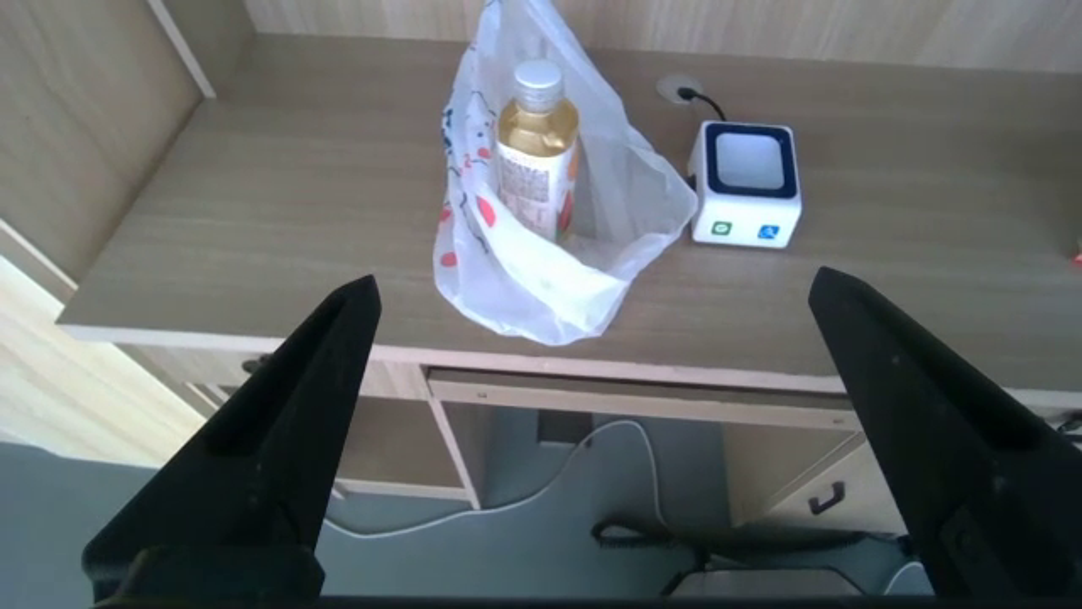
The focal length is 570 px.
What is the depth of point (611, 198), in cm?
56.7
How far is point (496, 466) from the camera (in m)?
1.126
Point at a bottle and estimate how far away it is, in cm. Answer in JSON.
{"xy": [538, 117], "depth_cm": 42.5}
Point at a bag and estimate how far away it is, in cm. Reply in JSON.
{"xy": [538, 288], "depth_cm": 44.4}
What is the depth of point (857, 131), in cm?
64.7
